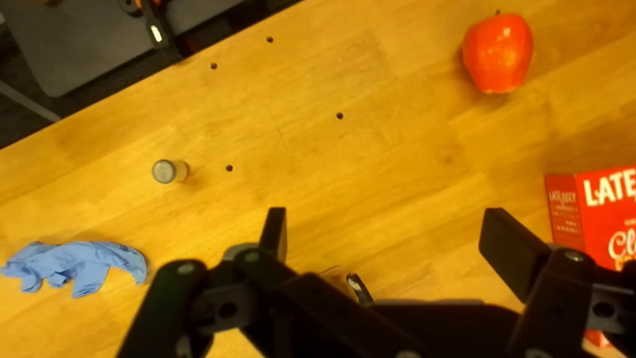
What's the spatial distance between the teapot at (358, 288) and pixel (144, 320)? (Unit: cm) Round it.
34cm or so.
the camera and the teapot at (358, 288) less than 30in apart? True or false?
true
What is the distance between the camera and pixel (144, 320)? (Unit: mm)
Maybe 87mm.
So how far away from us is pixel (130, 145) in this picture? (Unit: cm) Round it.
48cm from the camera.
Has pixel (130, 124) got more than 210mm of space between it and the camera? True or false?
true
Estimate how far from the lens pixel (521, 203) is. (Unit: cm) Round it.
It's roughly 47cm from the lens.
